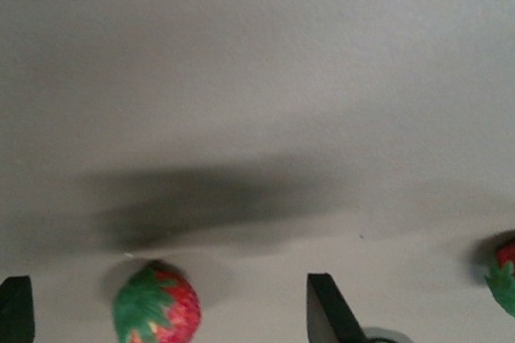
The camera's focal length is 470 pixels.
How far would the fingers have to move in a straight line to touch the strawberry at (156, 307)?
around 1.1 centimeters

